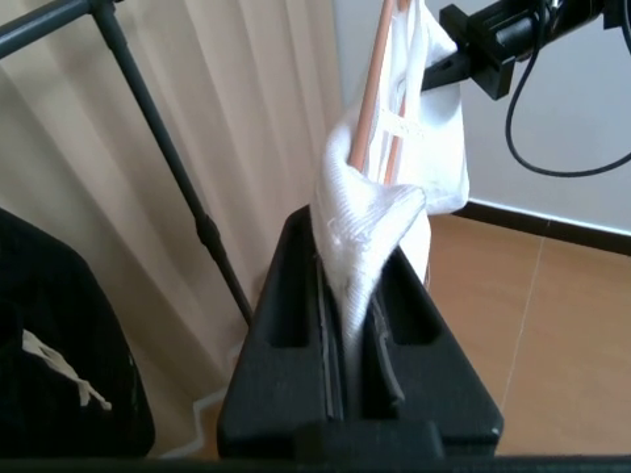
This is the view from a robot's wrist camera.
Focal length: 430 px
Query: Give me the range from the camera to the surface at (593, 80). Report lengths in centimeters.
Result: I'd say 104.2 centimeters.
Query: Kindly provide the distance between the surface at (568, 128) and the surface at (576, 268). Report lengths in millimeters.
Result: approx 487 millimeters
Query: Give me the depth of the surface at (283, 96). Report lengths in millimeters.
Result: Roughly 1091 millimeters.
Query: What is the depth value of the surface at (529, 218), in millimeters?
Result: Roughly 1427 millimeters.
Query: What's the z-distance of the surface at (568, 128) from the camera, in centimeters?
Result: 115.2 centimeters from the camera.
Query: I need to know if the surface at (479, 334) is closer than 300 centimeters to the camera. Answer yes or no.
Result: Yes.
